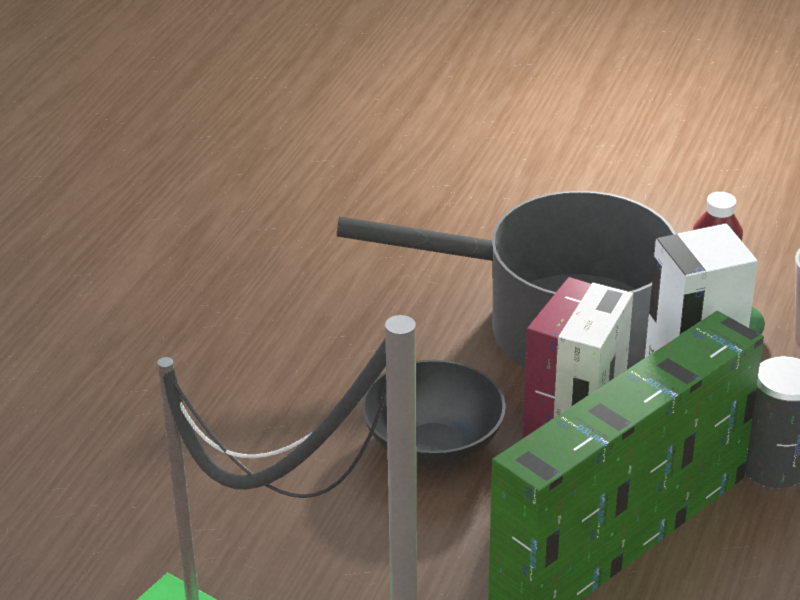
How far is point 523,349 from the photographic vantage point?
75.52 inches

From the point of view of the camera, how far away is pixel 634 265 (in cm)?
202.2

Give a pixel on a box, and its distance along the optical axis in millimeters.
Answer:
(624, 465), 1600 millimeters

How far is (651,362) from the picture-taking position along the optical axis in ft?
5.411

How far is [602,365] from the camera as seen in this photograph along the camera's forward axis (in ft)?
5.574

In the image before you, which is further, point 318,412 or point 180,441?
point 318,412

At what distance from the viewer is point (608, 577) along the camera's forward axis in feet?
5.502

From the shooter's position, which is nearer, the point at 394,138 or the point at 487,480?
the point at 487,480

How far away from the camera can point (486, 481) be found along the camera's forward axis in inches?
70.47

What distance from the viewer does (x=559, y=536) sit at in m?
1.575

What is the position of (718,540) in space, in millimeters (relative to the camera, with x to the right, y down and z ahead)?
(306, 231, 1720)

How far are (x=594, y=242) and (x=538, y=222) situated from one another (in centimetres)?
7.4

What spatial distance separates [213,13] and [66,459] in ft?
3.146

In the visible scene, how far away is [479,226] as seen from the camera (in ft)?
7.045

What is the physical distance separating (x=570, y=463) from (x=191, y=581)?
356 mm

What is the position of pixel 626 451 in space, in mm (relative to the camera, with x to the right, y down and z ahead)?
(201, 135, 1591)

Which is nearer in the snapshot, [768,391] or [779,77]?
[768,391]

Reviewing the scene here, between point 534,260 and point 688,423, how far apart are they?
0.431 meters
